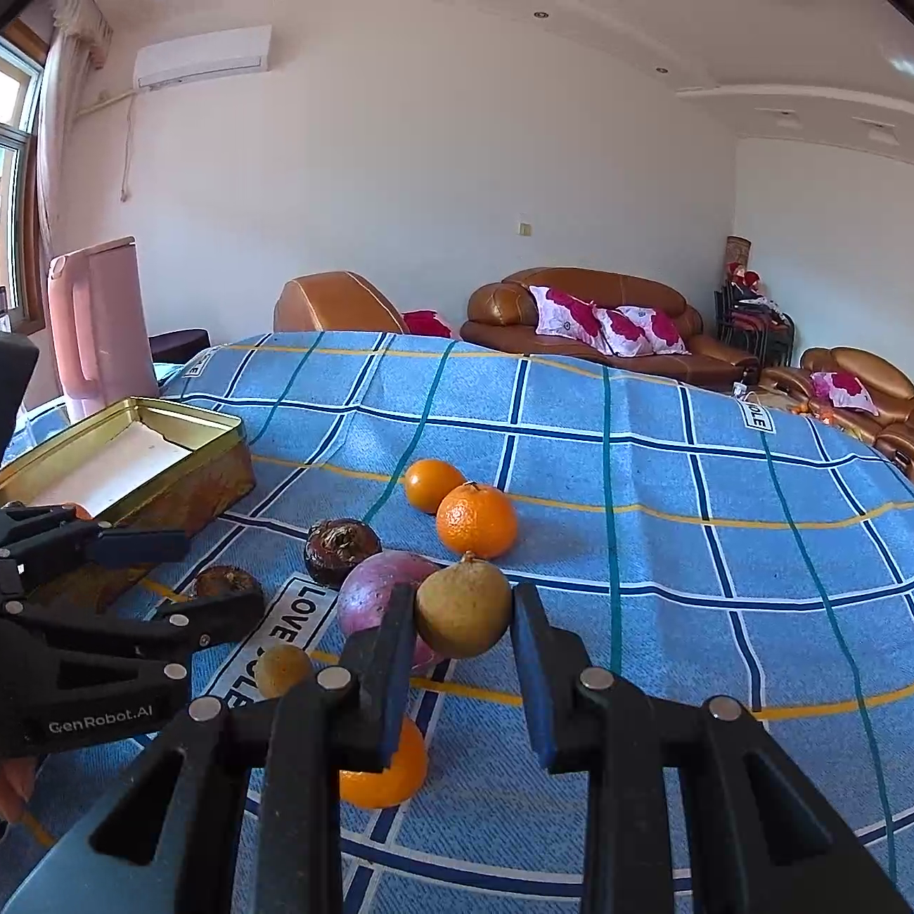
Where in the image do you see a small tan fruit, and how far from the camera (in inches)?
464,609, 4 in

